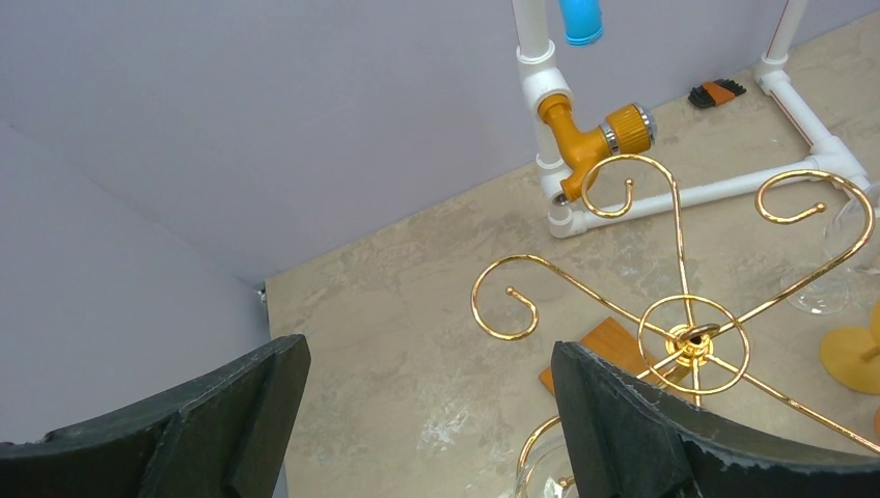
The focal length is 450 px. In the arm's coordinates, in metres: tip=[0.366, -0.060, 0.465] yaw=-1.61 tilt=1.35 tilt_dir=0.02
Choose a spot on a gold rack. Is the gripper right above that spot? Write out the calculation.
Gold rack: pixel (688, 337)
Going straight down, the gripper lands at: (536, 448)
Gap right in the image ≈ 0.111 m
Gap up in the image ≈ 0.025 m
Image right, in the arm's axes = (cos(yaw), sin(yaw)) = (cos(-1.61), sin(-1.61)) = (-0.039, -0.999)
Image up, in the arm's axes = (-sin(yaw), cos(yaw)) = (0.999, -0.039)
Move = gap right × image right + gap up × image up = 0.111 × (-0.039, -0.999) + 0.025 × (0.999, -0.039) = (0.021, -0.112) m
Goal = tip + move = (0.366, -0.060) + (0.021, -0.112) = (0.387, -0.172) m
Length of the move = √(0.021² + (-0.112)²) = 0.114 m
Lined up (within 0.02 m)? 0.114 ≥ 0.02, so no
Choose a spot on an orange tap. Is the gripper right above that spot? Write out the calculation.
Orange tap: pixel (622, 135)
Going straight down, the gripper lands at: (536, 448)
Gap right in the image ≈ 0.108 m
Gap up in the image ≈ 0.191 m
Image right, in the arm's axes = (cos(yaw), sin(yaw)) = (cos(-1.61), sin(-1.61)) = (-0.039, -0.999)
Image up, in the arm's axes = (-sin(yaw), cos(yaw)) = (0.999, -0.039)
Move = gap right × image right + gap up × image up = 0.108 × (-0.039, -0.999) + 0.191 × (0.999, -0.039) = (0.187, -0.115) m
Goal = tip + move = (0.366, -0.060) + (0.187, -0.115) = (0.553, -0.175) m
Length of the move = √(0.187² + (-0.115)²) = 0.220 m
Lined up (within 0.02 m)? 0.220 ≥ 0.02, so no
